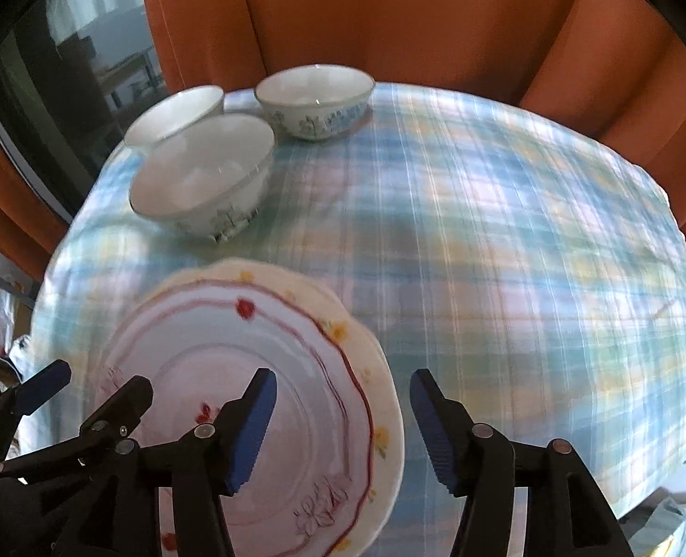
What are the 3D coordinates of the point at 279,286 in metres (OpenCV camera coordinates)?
(-0.037, 0.004, 0.163)

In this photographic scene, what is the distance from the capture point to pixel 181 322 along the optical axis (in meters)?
0.150

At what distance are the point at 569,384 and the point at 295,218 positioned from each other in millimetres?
273

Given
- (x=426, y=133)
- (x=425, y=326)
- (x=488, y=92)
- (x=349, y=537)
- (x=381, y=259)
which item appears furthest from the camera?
(x=488, y=92)

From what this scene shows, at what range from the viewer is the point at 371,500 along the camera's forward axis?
4.23 inches

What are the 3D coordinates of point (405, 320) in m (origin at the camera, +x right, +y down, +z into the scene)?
(0.044, 0.029, 0.197)

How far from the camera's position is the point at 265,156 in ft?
0.582

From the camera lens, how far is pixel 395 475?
0.378 feet

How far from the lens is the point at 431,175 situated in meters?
0.270

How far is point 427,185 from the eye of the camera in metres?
0.262

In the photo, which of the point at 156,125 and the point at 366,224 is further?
the point at 156,125

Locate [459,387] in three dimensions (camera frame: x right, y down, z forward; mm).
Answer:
(80, 73, 174)

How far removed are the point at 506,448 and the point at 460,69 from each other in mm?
491

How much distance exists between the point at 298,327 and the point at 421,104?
36.9cm

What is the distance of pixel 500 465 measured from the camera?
5.4 cm

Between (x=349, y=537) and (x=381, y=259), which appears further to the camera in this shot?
(x=381, y=259)

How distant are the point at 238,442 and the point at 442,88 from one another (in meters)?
0.510

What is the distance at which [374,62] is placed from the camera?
345 mm

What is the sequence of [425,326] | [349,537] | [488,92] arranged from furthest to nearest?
[488,92] > [425,326] > [349,537]

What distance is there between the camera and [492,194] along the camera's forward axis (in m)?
0.263

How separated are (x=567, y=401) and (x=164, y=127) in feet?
1.660

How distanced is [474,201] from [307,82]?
0.751ft

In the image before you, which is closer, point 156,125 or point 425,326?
point 425,326
